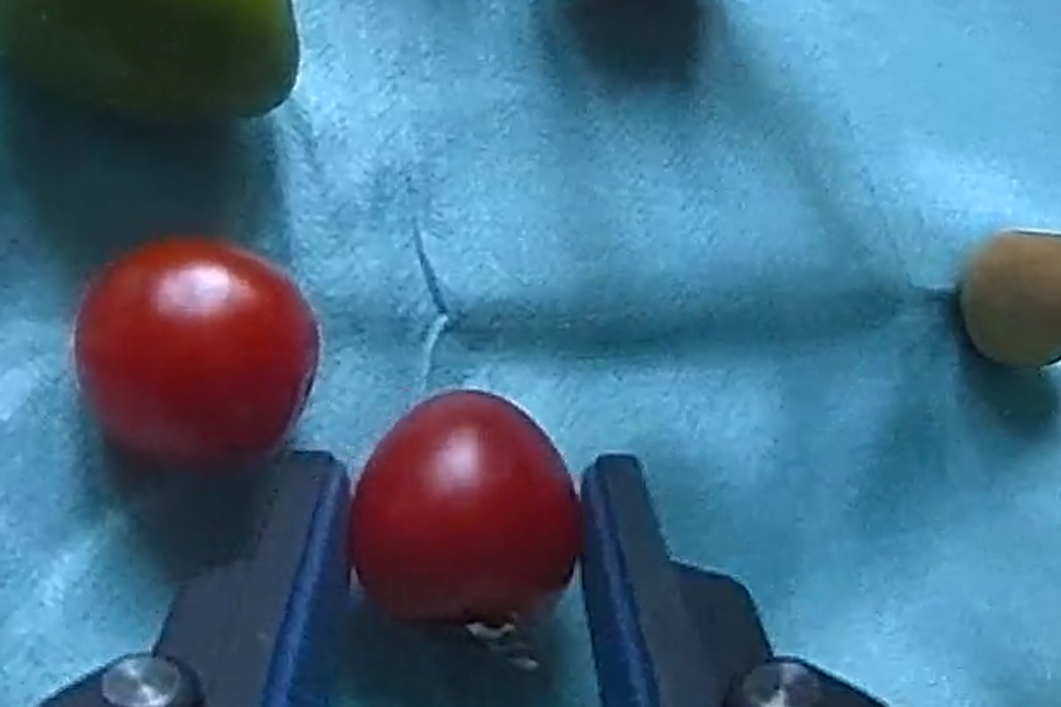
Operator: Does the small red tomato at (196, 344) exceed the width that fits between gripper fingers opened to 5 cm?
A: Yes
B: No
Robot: B
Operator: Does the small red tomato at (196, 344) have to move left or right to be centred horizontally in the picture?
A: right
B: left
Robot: A
